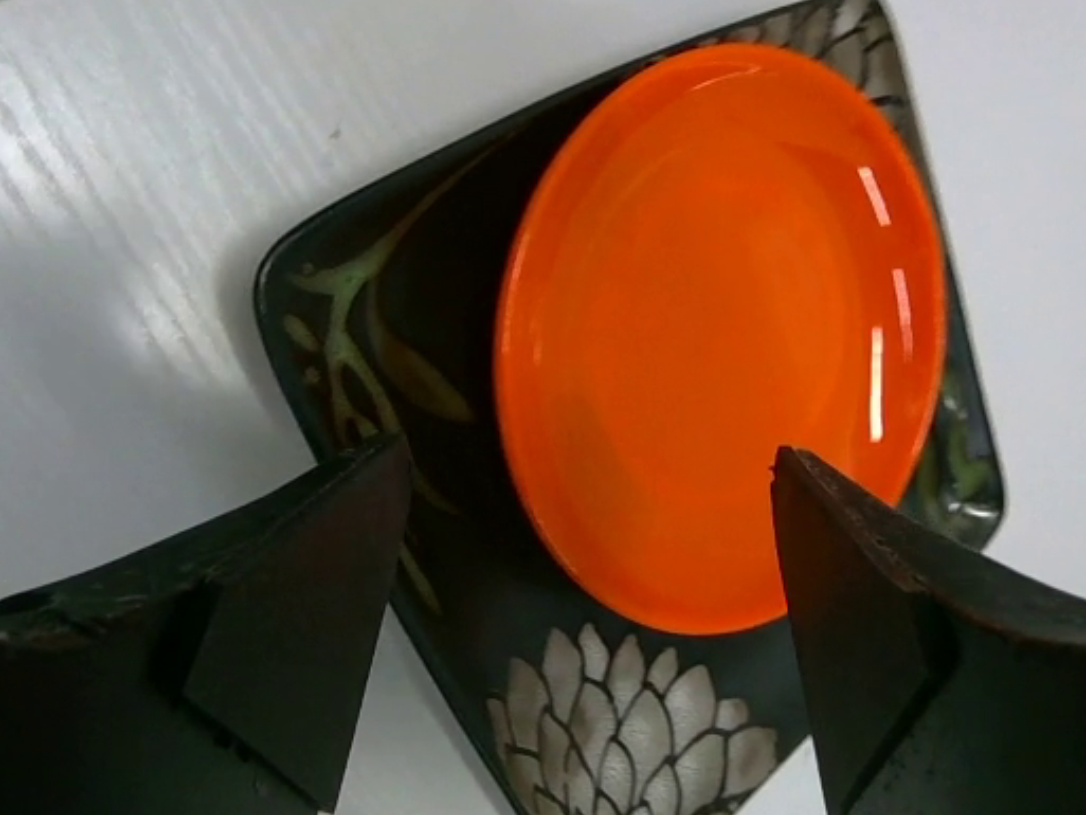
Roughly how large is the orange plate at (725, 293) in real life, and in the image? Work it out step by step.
Real size ≈ 14.6 cm
Edge pixels: (719, 45), (719, 631)
Apparent size = 631 - 45 = 586 px
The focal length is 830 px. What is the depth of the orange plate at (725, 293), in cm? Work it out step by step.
Depth = focal length · real size / apparent size = 830 · 14.6 / 586 = 20.7 cm
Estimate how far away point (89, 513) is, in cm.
15.7
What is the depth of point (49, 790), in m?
0.061
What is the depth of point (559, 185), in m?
0.178
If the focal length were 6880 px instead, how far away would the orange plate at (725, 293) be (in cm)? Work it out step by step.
Depth = focal length · real size / apparent size = 6880 · 14.6 / 586 = 171.4 cm
